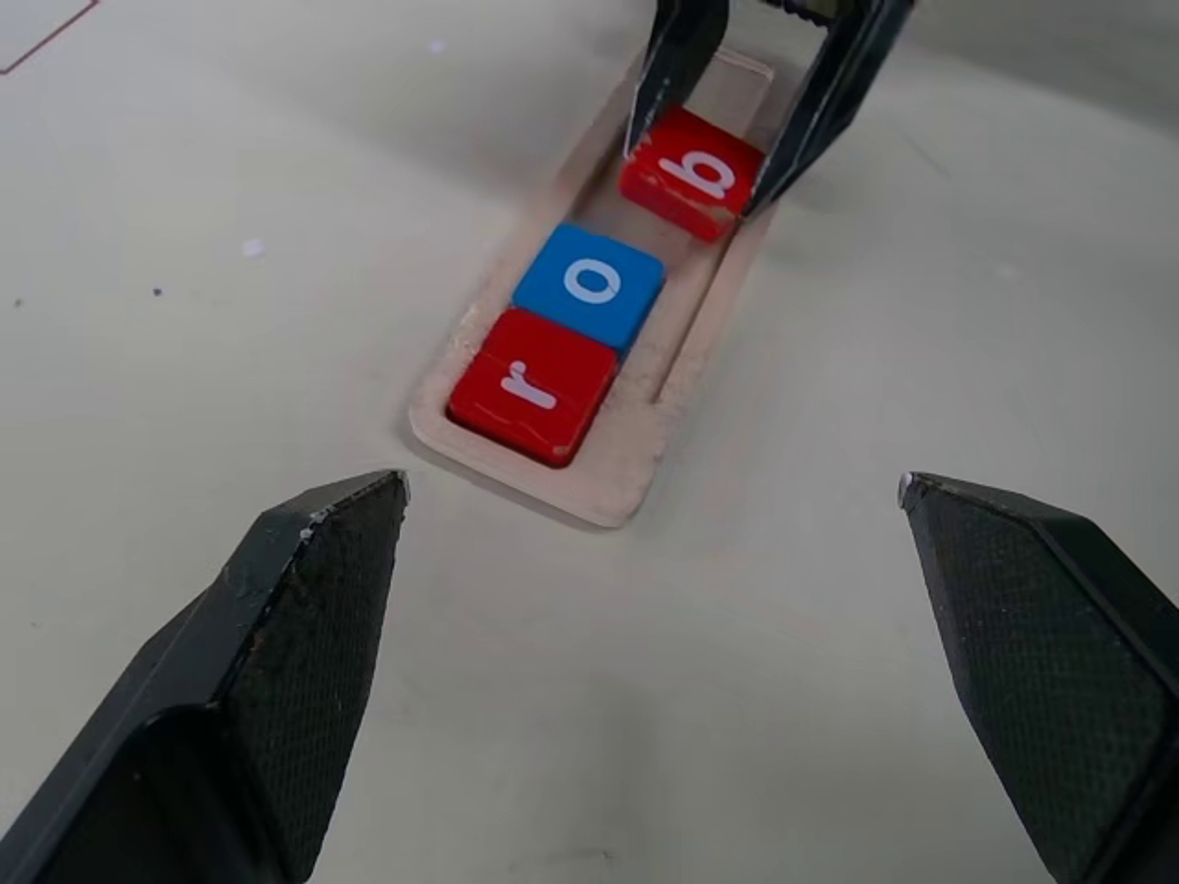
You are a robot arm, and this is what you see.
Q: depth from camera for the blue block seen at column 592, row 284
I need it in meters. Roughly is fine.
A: 0.18 meters from the camera.
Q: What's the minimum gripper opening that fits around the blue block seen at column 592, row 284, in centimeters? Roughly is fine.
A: Something like 3 centimeters.
